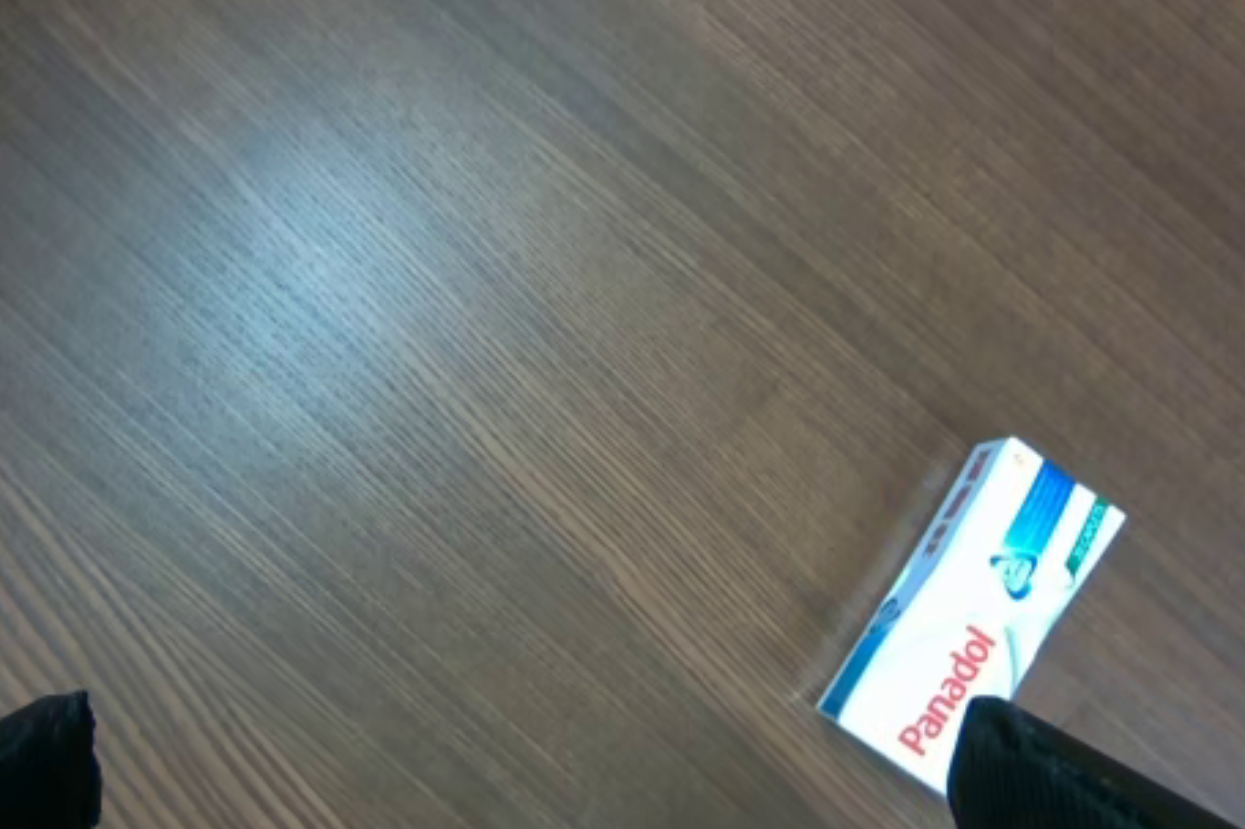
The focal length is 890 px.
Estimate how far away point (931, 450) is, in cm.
34.0
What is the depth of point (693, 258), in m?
0.34
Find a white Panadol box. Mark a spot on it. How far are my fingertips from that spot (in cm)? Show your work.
Where the fingertips would meet: at (519, 742), depth ≈ 9.5 cm
White Panadol box: at (1016, 534), depth ≈ 30.9 cm
Forward = object depth − fingertip depth = 30.9 − 9.5 = 21.4 cm
Right of the fingertips ≈ 17.2 cm
Down from the fingertips ≈ 0.4 cm
Distance = √(forward² + right² + down²) = √(21.4² + 17.2² + 0.4²) = 27.5 cm
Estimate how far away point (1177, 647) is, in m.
0.34
